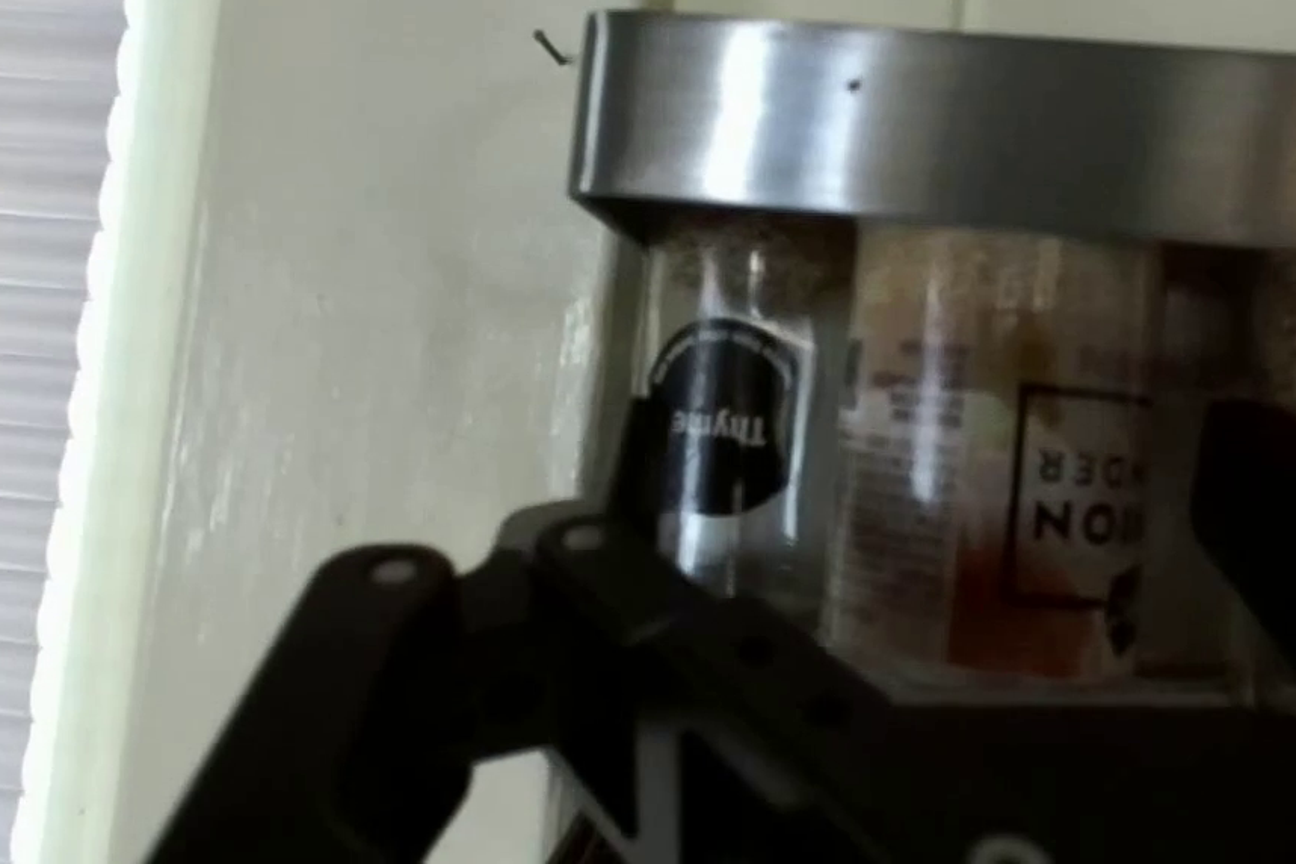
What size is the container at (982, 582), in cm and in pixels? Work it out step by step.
True size ≈ 5.6 cm
Opposite edges: (976, 672), (1007, 235)
Size in pixels = √((1007 - 976)² + (672 - 235)²) = 438 px
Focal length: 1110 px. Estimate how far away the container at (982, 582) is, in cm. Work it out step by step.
Distance = focal length · true size / size in pixels = 1110 · 5.6 / 438 = 14.2 cm
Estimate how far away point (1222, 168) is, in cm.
13.5
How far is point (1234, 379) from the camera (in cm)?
15.8
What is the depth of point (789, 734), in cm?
8.3
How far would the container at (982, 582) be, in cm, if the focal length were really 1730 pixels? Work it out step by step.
Distance = focal length · true size / size in pixels = 1730 · 5.6 / 438 = 22.1 cm
